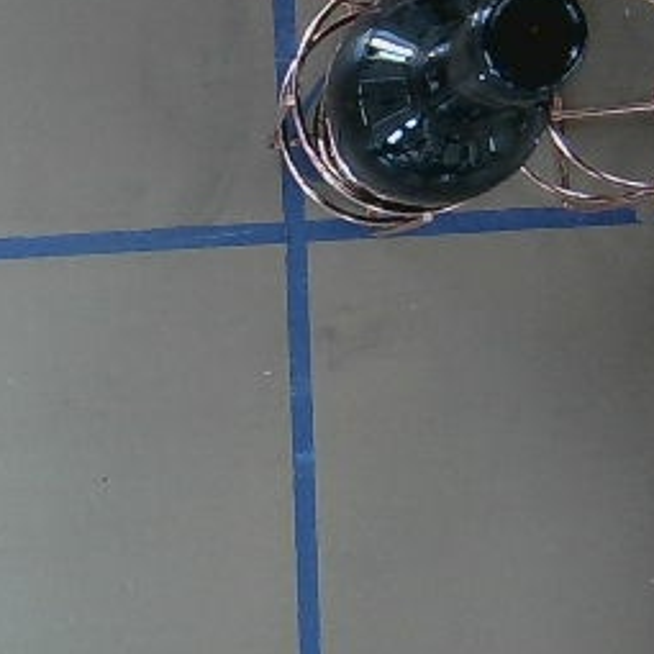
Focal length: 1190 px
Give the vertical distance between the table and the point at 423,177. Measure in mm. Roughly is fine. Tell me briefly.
Its height is 162 mm.
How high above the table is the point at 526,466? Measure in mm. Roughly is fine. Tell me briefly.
It's 0 mm up.
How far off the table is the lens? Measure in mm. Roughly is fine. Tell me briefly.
It's 546 mm up.
